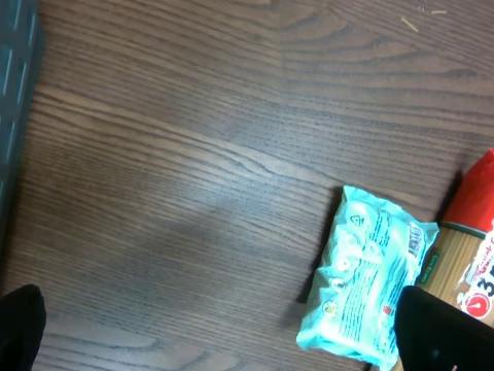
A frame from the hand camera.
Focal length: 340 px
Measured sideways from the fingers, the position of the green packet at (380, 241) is 0.12 m right.
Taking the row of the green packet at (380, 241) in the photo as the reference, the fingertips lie below it.
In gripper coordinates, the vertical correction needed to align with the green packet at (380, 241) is 0.07 m down.
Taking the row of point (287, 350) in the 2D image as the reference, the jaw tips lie above it.
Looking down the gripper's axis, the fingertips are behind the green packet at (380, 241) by 0.14 m.
